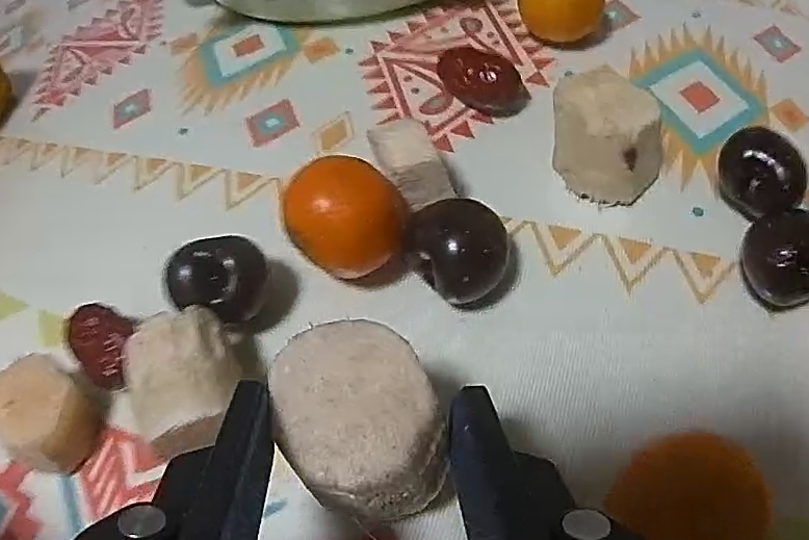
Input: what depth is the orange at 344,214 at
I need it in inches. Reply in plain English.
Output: As far as I can tell, the orange at 344,214 is 6.3 in from the camera.
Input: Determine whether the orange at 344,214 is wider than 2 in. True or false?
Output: False.
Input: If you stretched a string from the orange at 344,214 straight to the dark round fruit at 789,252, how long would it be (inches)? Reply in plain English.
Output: Taking depth into account, the orange at 344,214 and the dark round fruit at 789,252 are 4.6 in apart.
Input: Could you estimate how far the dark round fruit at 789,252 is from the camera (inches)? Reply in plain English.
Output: The camera is separated from the dark round fruit at 789,252 by 5.3 in.
